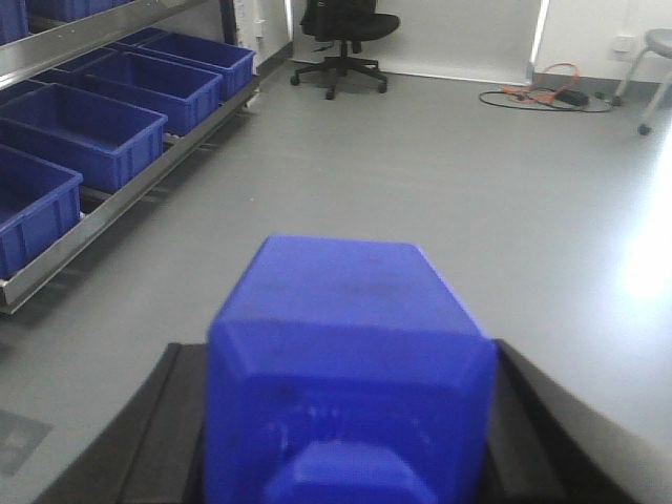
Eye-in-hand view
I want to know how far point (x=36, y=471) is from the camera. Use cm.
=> 115.3 centimeters
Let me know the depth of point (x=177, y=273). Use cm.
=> 175.2 centimeters
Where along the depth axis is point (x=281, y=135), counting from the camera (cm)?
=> 273.3 centimeters
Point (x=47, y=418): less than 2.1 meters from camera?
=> Yes
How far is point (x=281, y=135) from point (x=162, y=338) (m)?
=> 1.493 meters
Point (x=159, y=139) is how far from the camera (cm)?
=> 191.2 centimeters
